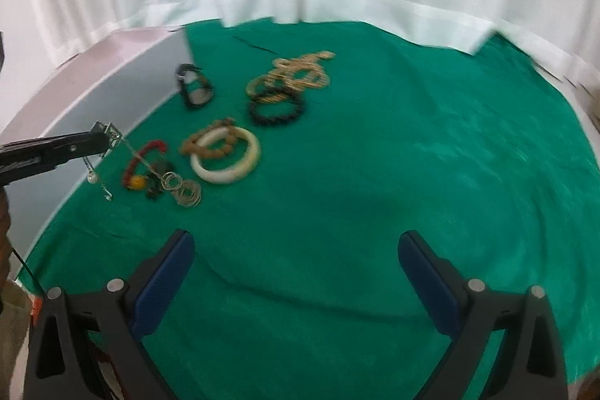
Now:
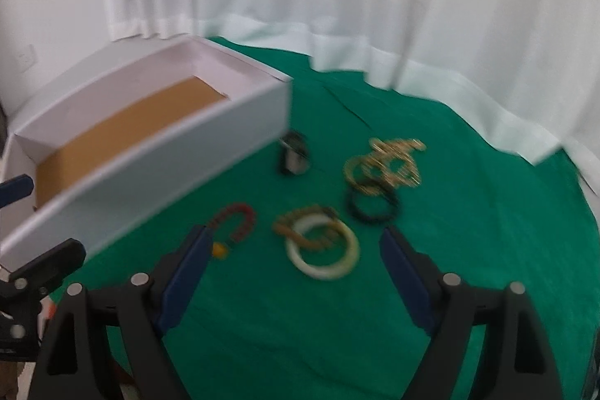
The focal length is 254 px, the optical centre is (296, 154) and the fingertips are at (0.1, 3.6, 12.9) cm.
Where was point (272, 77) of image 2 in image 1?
[168, 31]
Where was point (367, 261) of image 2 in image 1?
[272, 156]
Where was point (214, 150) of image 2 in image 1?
[126, 104]
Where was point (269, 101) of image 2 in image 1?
[167, 52]
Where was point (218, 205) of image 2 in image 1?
[138, 149]
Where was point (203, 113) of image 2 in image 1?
[105, 76]
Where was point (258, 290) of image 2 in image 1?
[168, 207]
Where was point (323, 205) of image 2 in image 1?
[222, 119]
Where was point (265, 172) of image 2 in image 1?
[176, 112]
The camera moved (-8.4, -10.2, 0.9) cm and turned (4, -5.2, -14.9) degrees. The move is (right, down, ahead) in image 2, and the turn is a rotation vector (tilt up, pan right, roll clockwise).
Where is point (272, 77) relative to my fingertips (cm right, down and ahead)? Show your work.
Same point in image 1: (168, 31)
Lens distortion: too large to triangulate
Depth: about 35.0 cm
Right of the camera: about -3.4 cm
Down from the camera: about -11.1 cm
Offset = (right, down, depth) - fingertips = (-3.4, -11.1, 35.0) - (0.1, 3.6, 12.9) = (-3.5, -14.7, 22.1) cm
Between the fingers? no
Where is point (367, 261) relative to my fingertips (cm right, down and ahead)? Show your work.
Same point in image 1: (272, 156)
Lens distortion: too large to triangulate
Depth: about 26.0 cm
Right of the camera: about 8.1 cm
Down from the camera: about 12.1 cm
Offset = (right, down, depth) - fingertips = (8.1, 12.1, 26.0) - (0.1, 3.6, 12.9) = (8.0, 8.5, 13.1) cm
Between the fingers? no
